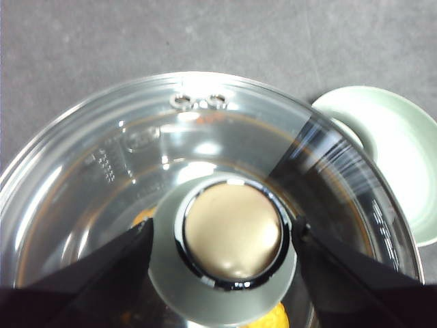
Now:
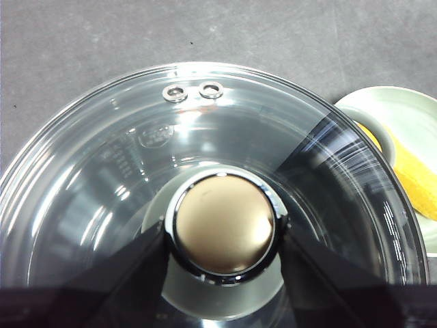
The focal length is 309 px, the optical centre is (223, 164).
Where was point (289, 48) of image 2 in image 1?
[266, 49]
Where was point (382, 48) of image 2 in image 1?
[353, 49]
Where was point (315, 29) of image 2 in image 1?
[289, 31]
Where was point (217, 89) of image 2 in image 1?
moved
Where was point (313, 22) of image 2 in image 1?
[287, 24]
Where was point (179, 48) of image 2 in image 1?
[156, 49]
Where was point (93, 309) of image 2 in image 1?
on the gripper
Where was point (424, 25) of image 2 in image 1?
[390, 28]
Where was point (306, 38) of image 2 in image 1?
[281, 40]
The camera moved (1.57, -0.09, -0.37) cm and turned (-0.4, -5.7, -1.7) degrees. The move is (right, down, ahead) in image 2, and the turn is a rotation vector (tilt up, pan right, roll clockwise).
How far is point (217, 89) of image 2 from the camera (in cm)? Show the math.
Same point in image 1: it moved, so can't triangulate
Depth by eye ≈ 20.8 cm
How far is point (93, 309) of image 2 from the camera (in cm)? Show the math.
Same point in image 1: it moves with the camera, so can't triangulate
Depth by eye ≈ 6.6 cm
